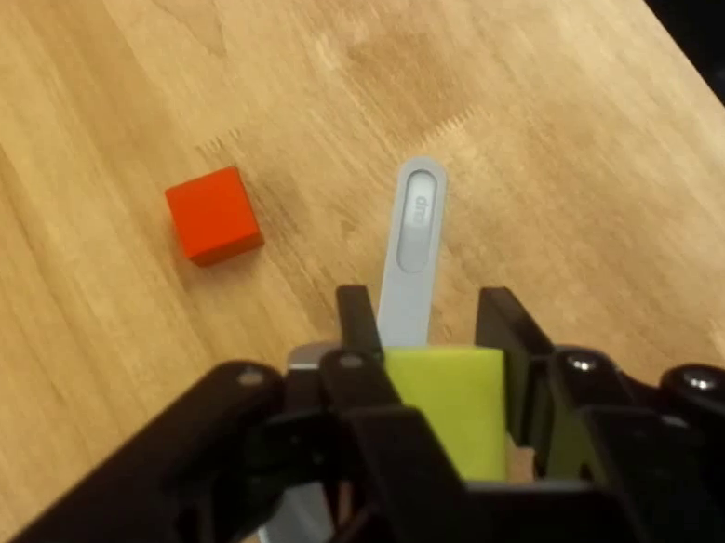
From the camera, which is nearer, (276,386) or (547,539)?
(547,539)

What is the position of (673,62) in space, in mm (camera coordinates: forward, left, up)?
(339, -147, 100)

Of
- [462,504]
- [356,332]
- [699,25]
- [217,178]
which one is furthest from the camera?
[699,25]

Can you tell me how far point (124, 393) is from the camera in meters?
0.30

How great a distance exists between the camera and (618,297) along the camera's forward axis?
32.1cm

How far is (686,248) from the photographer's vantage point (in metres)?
0.33

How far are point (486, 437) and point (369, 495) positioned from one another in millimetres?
65

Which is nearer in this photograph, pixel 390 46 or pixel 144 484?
pixel 144 484

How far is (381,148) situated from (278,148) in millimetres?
48

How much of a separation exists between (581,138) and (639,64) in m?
0.05

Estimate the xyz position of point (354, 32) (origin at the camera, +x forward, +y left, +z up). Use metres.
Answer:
(0.330, 0.004, 0.117)

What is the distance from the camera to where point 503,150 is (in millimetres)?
327

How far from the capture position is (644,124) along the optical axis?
0.33 meters

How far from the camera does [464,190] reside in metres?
0.32

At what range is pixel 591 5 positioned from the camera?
0.34 meters

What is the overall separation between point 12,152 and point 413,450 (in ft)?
0.94

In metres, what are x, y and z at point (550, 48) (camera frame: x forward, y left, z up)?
(0.335, -0.090, 0.108)

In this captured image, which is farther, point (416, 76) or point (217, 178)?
point (416, 76)

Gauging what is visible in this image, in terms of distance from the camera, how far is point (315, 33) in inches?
12.93

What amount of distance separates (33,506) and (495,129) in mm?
270

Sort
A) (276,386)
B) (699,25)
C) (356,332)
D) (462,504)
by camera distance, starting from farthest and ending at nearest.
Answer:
(699,25) > (356,332) > (276,386) > (462,504)

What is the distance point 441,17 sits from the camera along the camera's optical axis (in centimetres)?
33.4

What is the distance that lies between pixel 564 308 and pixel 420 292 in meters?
0.09
